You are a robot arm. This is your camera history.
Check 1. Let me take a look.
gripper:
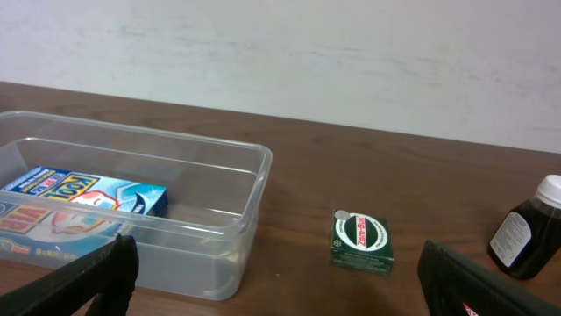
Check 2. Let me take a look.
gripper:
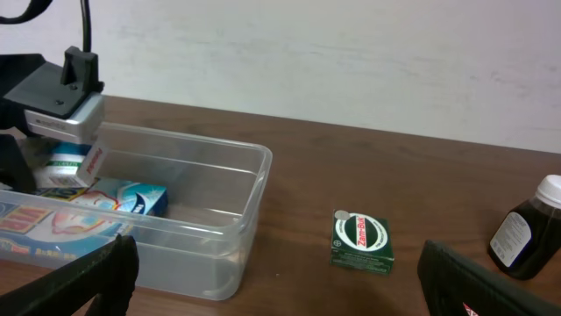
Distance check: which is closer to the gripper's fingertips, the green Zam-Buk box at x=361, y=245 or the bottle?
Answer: green Zam-Buk box
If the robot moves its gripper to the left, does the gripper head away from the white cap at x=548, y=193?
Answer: Yes
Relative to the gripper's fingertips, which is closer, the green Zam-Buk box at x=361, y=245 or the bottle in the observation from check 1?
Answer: green Zam-Buk box
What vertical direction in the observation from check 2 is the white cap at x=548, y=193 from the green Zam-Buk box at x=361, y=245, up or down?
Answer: up
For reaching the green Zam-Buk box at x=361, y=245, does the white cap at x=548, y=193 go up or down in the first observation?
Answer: down
